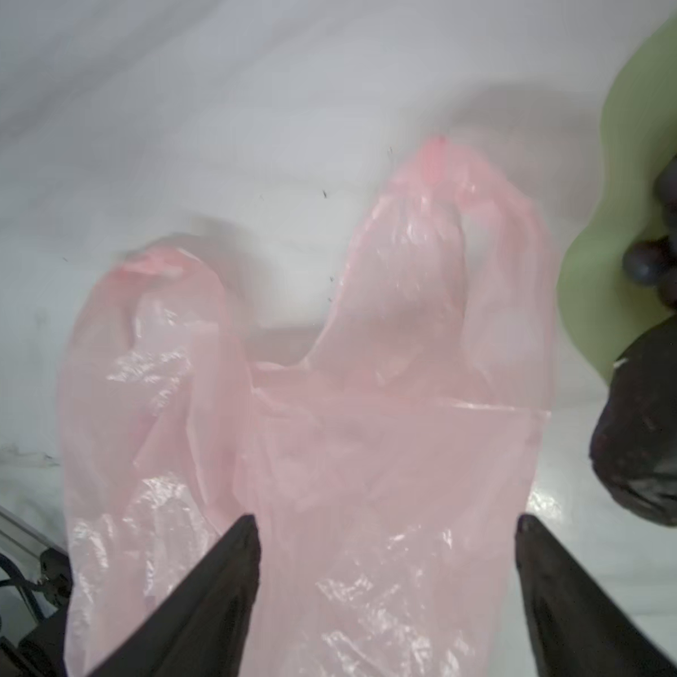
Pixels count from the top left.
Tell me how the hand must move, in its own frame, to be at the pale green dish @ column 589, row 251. Right: 86 millimetres / up: 42 millimetres / forward: 87 millimetres
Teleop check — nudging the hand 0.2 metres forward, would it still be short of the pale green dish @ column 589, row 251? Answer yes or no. No
